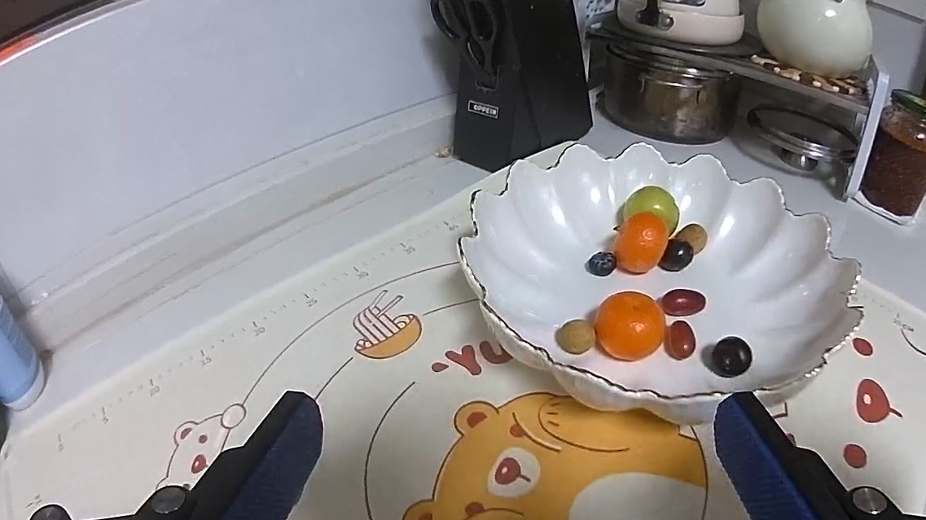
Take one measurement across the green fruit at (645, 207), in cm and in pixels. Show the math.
Actual span: about 4.8 cm
Opposite edges: (624, 202), (679, 215)
Span in the image = sqrt((679 - 624)^2 + (215 - 202)^2) = 57 px
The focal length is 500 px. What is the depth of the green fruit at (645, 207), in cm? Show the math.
Distance from the camera = focal length * actual span / span in the image = 500 * 4.8 / 57 = 42.1 cm
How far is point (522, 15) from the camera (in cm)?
44.7
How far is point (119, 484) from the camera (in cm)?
22.3
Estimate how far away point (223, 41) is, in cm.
35.4
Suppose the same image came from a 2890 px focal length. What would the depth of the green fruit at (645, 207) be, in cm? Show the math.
Distance from the camera = focal length * actual span / span in the image = 2890 * 4.8 / 57 = 243.4 cm
